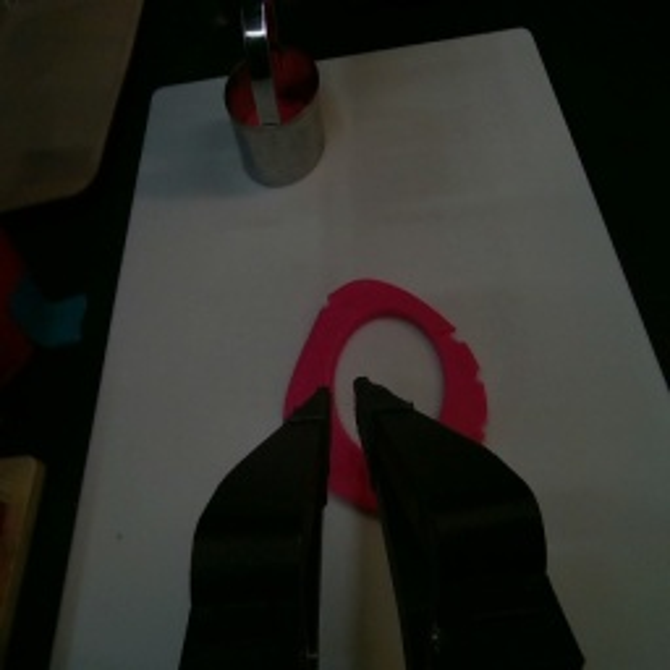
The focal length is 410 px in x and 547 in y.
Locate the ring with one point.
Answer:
[404,370]

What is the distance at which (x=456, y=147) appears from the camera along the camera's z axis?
261mm

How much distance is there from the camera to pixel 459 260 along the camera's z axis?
9.02 inches

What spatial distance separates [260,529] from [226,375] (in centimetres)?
15.4

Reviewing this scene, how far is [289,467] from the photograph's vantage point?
89 millimetres

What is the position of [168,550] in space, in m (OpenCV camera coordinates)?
(-0.078, 0.073, 0.188)

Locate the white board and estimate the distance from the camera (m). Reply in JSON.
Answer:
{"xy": [187, 396], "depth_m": 0.216}

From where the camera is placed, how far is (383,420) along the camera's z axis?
10.9 centimetres

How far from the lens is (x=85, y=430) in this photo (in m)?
0.214

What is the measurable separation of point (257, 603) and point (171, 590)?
13.7cm

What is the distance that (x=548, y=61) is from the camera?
11.25 inches

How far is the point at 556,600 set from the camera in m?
0.069

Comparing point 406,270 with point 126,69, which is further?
point 126,69

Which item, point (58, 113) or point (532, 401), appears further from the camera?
point (58, 113)

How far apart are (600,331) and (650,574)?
3.34 inches

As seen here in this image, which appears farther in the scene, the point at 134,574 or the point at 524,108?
the point at 524,108

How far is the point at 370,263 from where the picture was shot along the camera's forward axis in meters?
0.235

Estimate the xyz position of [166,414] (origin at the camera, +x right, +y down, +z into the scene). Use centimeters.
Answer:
(-9.0, 2.9, 21.3)

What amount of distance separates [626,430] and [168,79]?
351 millimetres
